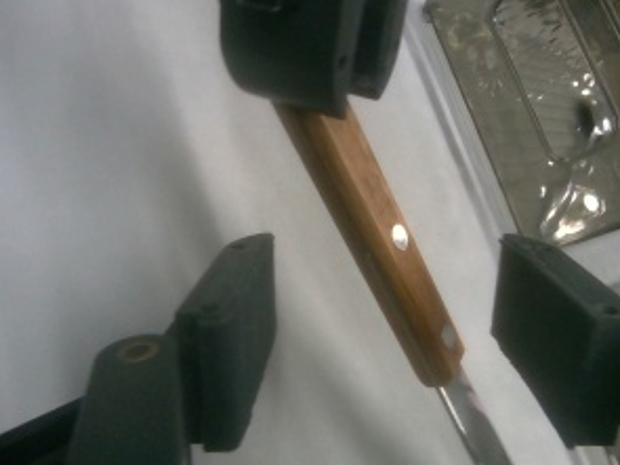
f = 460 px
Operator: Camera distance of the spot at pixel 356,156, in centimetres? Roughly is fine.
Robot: Approx. 8 cm.
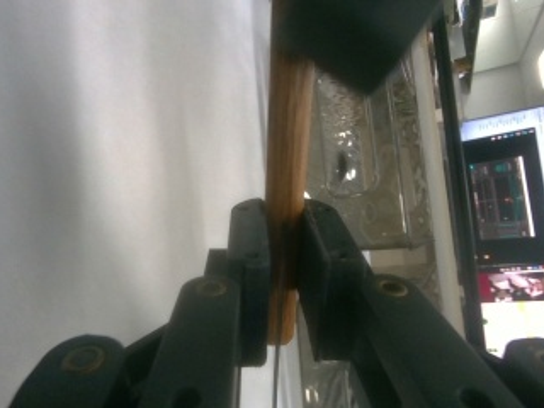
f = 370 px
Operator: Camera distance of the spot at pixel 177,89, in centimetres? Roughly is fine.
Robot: Approx. 16 cm.
